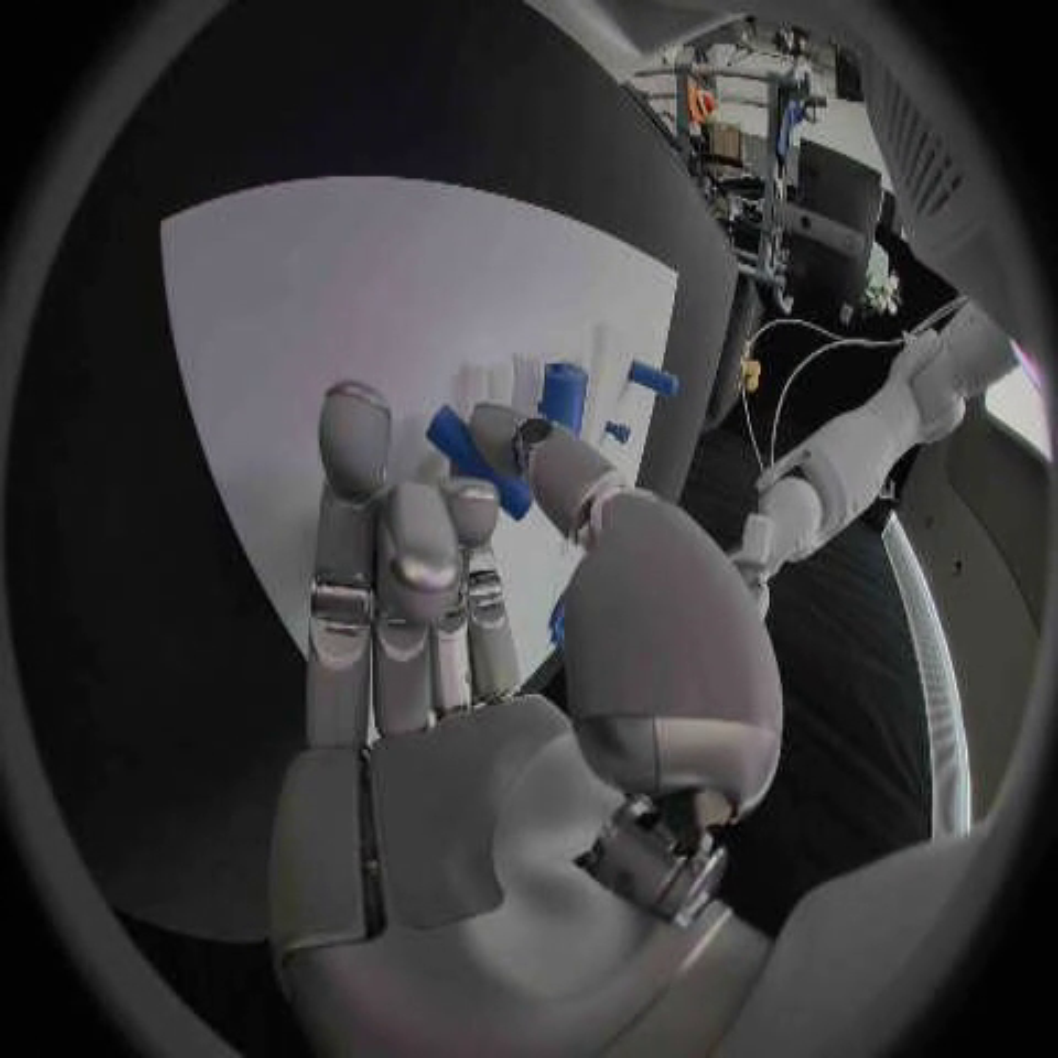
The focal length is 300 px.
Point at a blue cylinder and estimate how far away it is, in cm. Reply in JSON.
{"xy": [563, 384], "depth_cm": 14.3}
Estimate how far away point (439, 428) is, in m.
0.12
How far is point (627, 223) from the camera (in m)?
0.17
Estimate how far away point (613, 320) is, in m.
0.20
